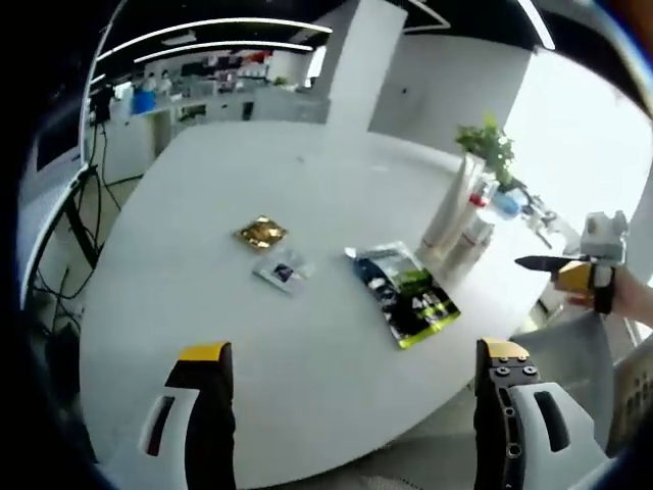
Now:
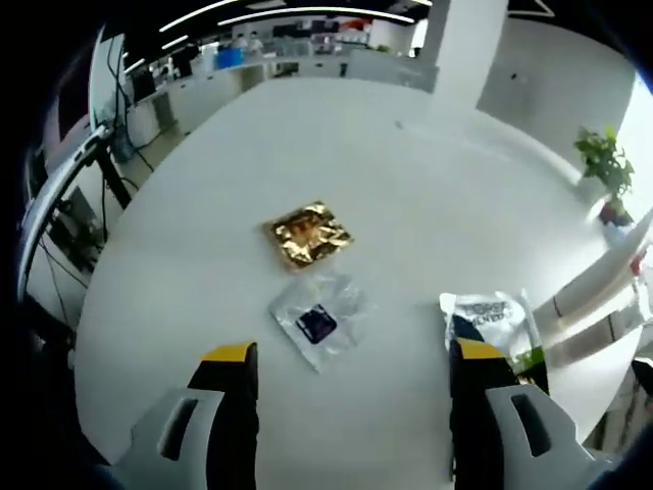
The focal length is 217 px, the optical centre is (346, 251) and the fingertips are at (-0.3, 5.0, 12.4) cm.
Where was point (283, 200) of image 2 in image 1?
[234, 216]
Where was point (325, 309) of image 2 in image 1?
[285, 265]
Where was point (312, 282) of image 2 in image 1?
[273, 255]
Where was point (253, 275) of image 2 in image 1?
[236, 258]
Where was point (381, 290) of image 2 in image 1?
[312, 252]
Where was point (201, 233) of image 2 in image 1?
[187, 243]
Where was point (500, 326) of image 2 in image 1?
[391, 260]
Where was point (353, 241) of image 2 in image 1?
[289, 233]
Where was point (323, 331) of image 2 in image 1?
[287, 274]
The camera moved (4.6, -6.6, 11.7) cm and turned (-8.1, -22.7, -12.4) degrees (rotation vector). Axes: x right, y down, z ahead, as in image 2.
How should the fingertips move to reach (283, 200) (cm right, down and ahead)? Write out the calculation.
In image 1: (234, 216)
Lens distortion: too large to triangulate
Estimated depth ≈ 21.0 cm
Right of the camera ≈ -6.5 cm
Down from the camera ≈ -5.2 cm
From the fingertips = (right, down, depth) − fingertips = (-6.5, -5.2, 21.0) − (-0.3, 5.0, 12.4) = (-6.2, -10.2, 8.6) cm
Would the fingertips close on that exact spot? no
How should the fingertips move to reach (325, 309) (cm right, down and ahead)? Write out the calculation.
In image 1: (285, 265)
Lens distortion: small
Corrected for the turn = (285, 265) rotated by (8.1, 22.7, 12.4) degrees = (374, 230)
Disparity in y = 230 − 309 = -79 px
Pixels from centre = 230 − 251 = -21 px
Depth = (focal length × move down − pixels from centre × move ahead) ÷ disparity = (217 × (-6.6) − (-21) × 11.7) ÷ (-79) = (-1432.2 − (-245.7)) ÷ (-79) = -1186.5 ÷ (-79) = 15.0 cm
Right of the camera = (x − centre x) × depth ÷ focal length = (325 − 346) × 15.0 ÷ 217 = -1.5 cm
Down from the camera = (y − centre y) × depth ÷ focal length = (309 − 251) × 15.0 ÷ 217 = 4.0 cm
From the fingertips = (right, down, depth) − fingertips = (-1.5, 4.0, 15.0) − (-0.3, 5.0, 12.4) = (-1.2, -1.0, 2.6) cm
Would the fingertips close on that exact spot? no
